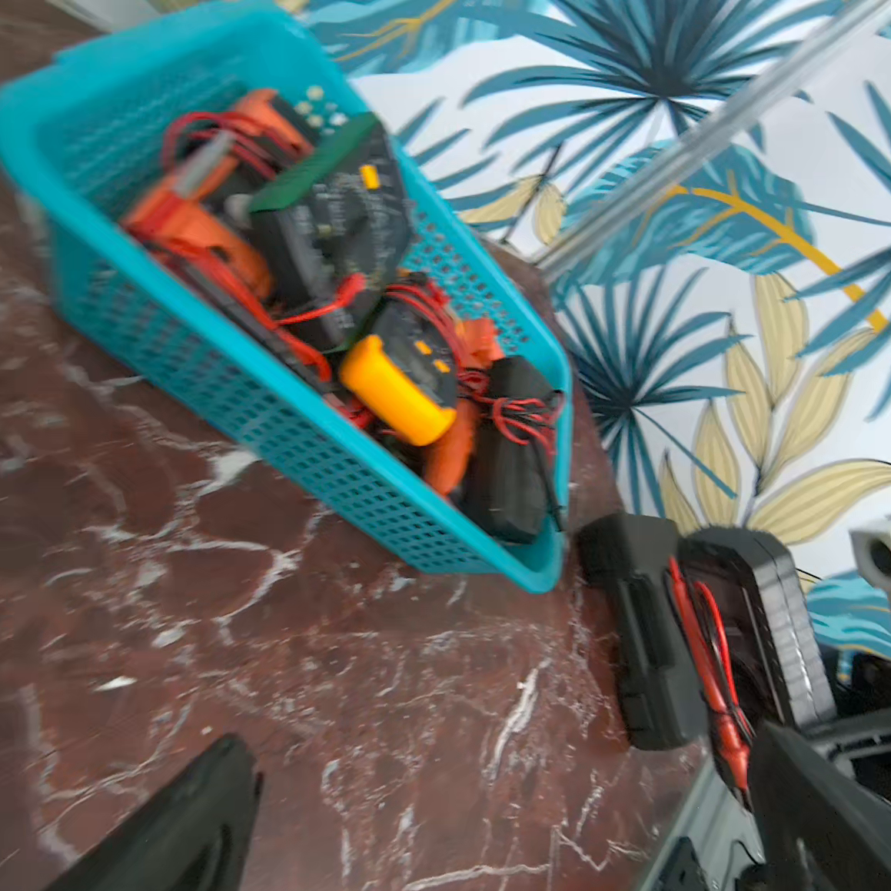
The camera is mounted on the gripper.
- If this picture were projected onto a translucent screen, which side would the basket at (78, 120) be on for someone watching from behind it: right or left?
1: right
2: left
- 1: right
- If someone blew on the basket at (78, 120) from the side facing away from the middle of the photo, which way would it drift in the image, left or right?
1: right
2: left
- 1: right
